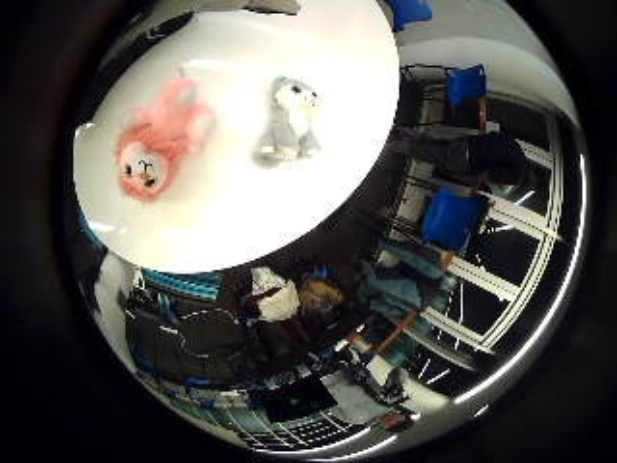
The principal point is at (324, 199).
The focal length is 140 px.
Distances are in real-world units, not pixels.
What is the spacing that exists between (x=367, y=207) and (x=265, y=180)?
1.602m

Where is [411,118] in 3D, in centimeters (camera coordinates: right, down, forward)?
(130.0, -121.1, 187.2)

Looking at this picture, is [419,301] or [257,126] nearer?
[257,126]

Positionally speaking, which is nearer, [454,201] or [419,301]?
[419,301]

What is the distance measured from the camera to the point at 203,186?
7.49 inches

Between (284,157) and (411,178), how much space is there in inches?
56.71

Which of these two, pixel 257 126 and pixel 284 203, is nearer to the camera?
pixel 257 126

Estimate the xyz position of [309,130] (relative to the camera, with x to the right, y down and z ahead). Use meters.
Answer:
(-0.030, -0.107, 0.219)

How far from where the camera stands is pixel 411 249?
3.589 feet

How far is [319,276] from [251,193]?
1038 mm

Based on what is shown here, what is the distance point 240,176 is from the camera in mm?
225

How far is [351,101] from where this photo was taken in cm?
30.9

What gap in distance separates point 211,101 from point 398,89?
1.764 feet

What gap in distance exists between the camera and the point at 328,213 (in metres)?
0.364

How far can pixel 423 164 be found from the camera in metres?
2.154

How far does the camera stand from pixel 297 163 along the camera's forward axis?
281 mm

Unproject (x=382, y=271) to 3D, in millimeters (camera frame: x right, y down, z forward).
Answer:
(488, 669, 1151)

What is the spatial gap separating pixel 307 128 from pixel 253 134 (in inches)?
3.74

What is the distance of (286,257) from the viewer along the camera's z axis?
117.8cm

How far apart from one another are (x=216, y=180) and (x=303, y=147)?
15.7cm

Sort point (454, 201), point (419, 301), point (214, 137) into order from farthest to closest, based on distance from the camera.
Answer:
point (454, 201) > point (419, 301) > point (214, 137)

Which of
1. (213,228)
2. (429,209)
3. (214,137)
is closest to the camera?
(214,137)

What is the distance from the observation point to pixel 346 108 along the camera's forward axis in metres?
0.307
